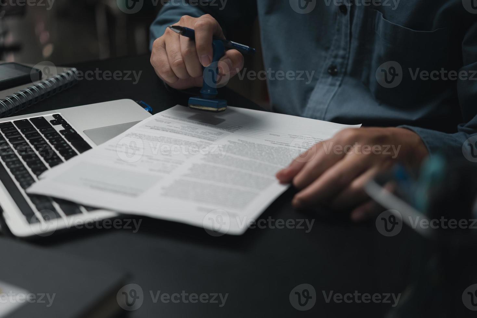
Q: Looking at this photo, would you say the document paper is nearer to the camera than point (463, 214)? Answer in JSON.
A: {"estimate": false}
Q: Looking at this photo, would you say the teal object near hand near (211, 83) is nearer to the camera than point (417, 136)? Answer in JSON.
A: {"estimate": false}
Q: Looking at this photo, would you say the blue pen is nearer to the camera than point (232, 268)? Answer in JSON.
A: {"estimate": false}
